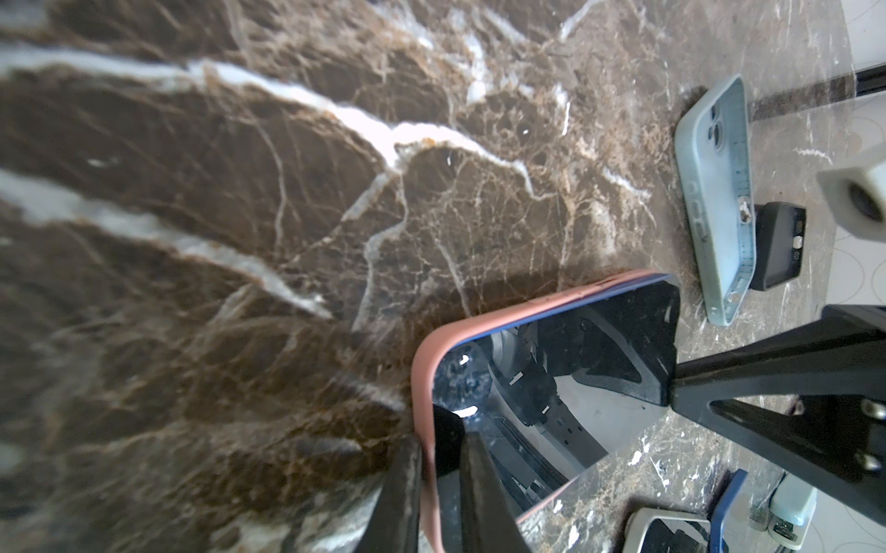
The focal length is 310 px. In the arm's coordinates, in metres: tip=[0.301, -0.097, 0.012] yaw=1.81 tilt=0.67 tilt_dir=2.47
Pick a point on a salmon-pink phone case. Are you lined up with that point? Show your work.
Salmon-pink phone case: at (527, 307)
Going straight down, the gripper lands at: (436, 455)
Error right in the image ≈ 0.034 m
Error up in the image ≈ 0.039 m
Image right, in the arm's axes = (cos(yaw), sin(yaw)) = (cos(1.81), sin(1.81)) = (-0.237, 0.972)
Image up, in the arm's axes = (-sin(yaw), cos(yaw)) = (-0.972, -0.237)
Move = error right × image right + error up × image up = 0.034 × (-0.237, 0.972) + 0.039 × (-0.972, -0.237) = (-0.046, 0.024) m
Goal = tip + move = (0.301, -0.097) + (-0.046, 0.024) = (0.255, -0.073) m
Distance to move = √((-0.046)² + 0.024²) = 0.052 m
Lined up (within 0.02 m)? 0.052 ≥ 0.02, so no
